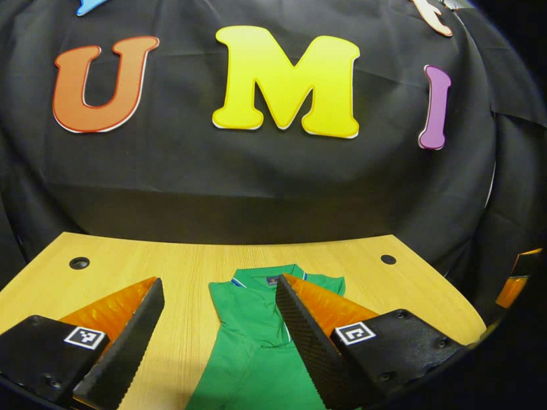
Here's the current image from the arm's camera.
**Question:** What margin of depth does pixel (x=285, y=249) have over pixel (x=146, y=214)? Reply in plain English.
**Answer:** Something like 128 millimetres.

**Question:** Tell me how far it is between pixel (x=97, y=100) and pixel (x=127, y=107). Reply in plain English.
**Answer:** About 87 millimetres apart.

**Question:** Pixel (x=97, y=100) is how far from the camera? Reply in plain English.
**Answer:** Roughly 276 millimetres.

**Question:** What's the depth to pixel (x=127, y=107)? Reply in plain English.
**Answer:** It's roughly 303 millimetres from the lens.

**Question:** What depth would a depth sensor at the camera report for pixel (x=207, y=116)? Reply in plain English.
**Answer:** 354 millimetres from the camera.

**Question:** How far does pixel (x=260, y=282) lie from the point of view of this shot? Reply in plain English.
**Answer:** Close to 399 millimetres.

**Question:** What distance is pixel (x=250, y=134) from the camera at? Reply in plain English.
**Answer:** I'd say 390 millimetres.

